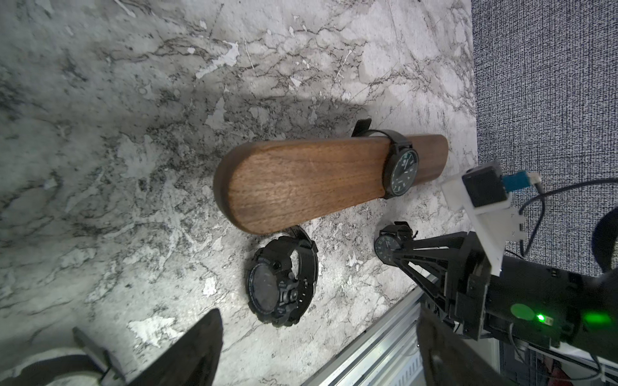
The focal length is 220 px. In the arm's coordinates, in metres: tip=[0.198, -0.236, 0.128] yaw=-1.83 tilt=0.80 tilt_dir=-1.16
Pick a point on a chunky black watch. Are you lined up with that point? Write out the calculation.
Chunky black watch: at (280, 294)
Where the gripper would land if lowered vertically: (231, 259)
Offset right in the image ≈ 0.021 m
Offset up in the image ≈ -0.019 m
Image right, in the arm's axes = (cos(yaw), sin(yaw)) = (cos(-1.83), sin(-1.83)) = (-0.256, -0.967)
Image up, in the arm's axes = (-sin(yaw), cos(yaw)) = (0.967, -0.256)
Move = offset right × image right + offset up × image up = 0.021 × (-0.256, -0.967) + (-0.019) × (0.967, -0.256) = (-0.024, -0.015) m
Goal = tip + move = (0.198, -0.236) + (-0.024, -0.015) = (0.174, -0.251) m
Length of the move = √((-0.024)² + (-0.015)²) = 0.028 m
Lined up (within 0.02 m)? 0.028 ≥ 0.02, so no
